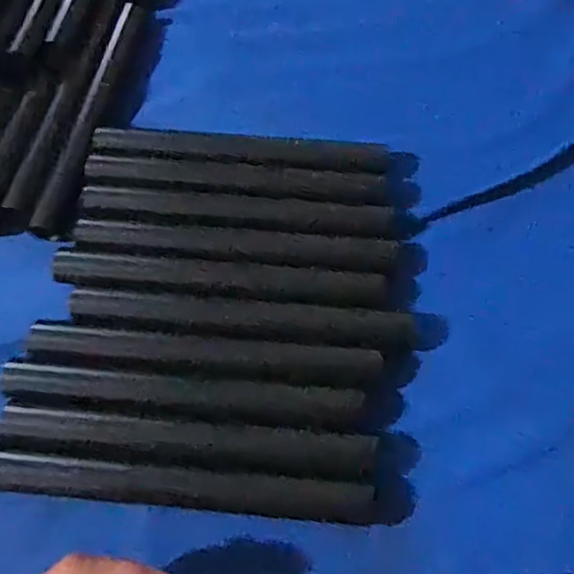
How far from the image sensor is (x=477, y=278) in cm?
43.1

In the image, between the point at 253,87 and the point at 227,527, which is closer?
the point at 227,527

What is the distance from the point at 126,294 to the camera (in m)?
0.425

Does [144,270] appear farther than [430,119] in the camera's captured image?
No

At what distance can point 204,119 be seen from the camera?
1.583ft

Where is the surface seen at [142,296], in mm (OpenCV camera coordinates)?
(-99, 4, 426)

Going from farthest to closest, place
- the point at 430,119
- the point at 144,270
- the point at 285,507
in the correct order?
1. the point at 430,119
2. the point at 144,270
3. the point at 285,507

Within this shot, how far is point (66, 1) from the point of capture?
0.492m

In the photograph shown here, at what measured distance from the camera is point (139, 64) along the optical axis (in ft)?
1.628

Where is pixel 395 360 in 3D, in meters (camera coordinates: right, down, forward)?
(0.069, 0.044, 0.393)

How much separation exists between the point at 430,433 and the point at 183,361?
0.164 meters

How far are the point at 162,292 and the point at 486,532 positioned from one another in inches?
9.92

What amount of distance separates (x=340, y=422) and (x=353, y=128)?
0.234m

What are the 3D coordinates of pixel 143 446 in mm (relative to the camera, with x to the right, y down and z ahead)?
(-87, 94, 394)

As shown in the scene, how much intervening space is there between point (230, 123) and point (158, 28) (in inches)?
4.79

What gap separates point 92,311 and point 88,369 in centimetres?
3.8

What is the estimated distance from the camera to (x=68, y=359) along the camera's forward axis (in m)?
0.401

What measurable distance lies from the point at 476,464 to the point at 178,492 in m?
0.181

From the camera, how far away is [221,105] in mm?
491

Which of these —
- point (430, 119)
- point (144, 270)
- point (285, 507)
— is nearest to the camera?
point (285, 507)

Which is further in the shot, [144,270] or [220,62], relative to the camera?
[220,62]

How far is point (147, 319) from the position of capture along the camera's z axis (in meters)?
0.420

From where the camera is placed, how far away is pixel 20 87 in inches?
18.45
